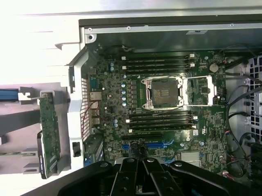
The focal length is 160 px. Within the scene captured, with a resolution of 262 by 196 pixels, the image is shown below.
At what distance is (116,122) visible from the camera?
35.8 centimetres

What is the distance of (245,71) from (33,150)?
1.715 ft

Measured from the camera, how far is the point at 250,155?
0.33 m

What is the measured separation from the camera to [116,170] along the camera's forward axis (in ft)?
0.33

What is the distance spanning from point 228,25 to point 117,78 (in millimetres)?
220

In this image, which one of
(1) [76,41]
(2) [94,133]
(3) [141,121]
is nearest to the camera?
(1) [76,41]

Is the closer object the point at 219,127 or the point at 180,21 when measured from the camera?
the point at 180,21

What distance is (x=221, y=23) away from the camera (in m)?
0.21

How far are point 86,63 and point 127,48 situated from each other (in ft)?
0.37

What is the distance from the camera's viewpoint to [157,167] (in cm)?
10.0

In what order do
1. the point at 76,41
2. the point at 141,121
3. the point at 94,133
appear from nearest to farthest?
the point at 76,41 → the point at 94,133 → the point at 141,121

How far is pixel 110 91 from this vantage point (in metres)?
0.36

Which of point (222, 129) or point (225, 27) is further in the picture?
point (222, 129)

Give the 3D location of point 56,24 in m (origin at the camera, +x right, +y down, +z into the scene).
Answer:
(-0.094, -0.097, 0.204)

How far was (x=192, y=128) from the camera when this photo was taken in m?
0.36

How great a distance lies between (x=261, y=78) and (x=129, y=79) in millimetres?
286

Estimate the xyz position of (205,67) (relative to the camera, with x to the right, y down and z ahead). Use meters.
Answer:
(0.170, -0.073, 0.362)

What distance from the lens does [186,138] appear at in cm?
36.7

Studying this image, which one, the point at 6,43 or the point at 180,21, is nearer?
the point at 180,21

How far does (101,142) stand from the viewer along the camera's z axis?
337mm

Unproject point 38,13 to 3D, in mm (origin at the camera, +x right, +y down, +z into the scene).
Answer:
(-212, -199, 365)

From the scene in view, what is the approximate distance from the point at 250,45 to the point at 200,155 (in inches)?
10.32

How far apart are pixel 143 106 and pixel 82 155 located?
0.18 meters
